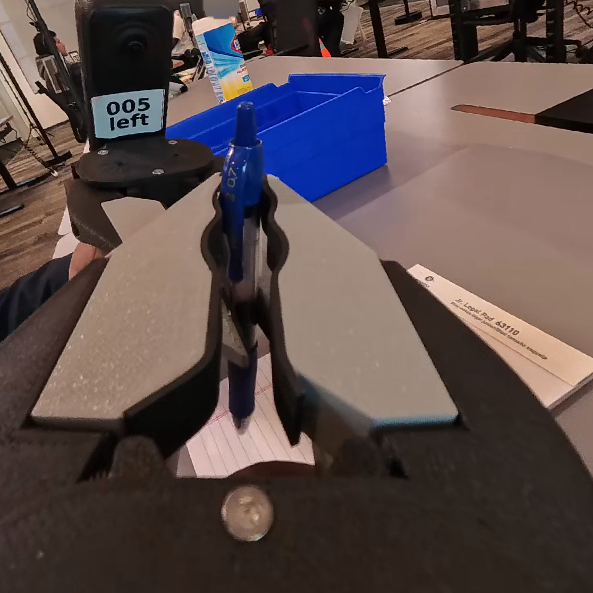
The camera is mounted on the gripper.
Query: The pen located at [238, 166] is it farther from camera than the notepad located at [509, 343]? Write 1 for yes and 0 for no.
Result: 0
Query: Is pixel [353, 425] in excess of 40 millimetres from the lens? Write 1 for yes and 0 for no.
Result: 1
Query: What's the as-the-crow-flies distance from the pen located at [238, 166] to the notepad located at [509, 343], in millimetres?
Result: 214 millimetres
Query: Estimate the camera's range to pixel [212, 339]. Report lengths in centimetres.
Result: 7.7 centimetres
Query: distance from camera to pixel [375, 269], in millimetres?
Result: 95 millimetres
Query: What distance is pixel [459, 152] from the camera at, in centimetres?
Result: 47.5 centimetres
